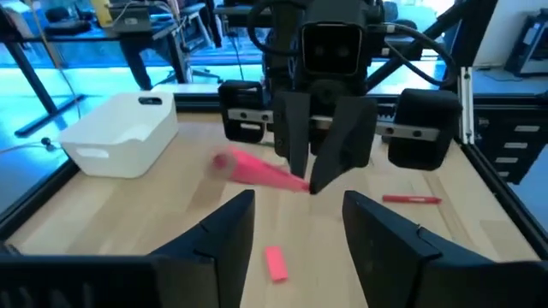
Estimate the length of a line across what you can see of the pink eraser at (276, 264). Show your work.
True size: about 4.5 cm
Endpoints: (273, 246), (279, 281)
Size in pixels = sqrt((279 - 273)^2 + (281 - 246)^2) = 36 px
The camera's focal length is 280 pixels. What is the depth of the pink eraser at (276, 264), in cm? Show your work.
Depth = focal length * true size / size in pixels = 280 * 4.5 / 36 = 35.0 cm
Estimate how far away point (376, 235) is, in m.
0.076
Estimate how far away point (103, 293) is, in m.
0.036
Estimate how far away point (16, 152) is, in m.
2.115
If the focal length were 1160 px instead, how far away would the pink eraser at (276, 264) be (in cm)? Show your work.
Depth = focal length * true size / size in pixels = 1160 * 4.5 / 36 = 145.0 cm
